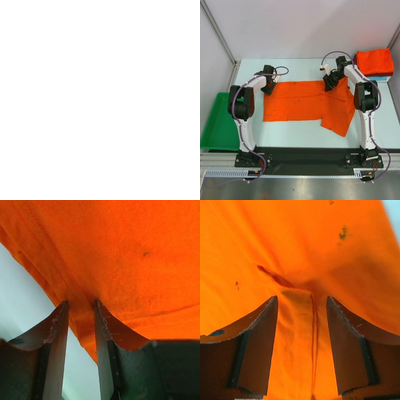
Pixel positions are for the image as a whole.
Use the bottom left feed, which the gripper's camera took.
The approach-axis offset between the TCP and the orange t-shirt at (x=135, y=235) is 2cm.
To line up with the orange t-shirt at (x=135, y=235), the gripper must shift right.
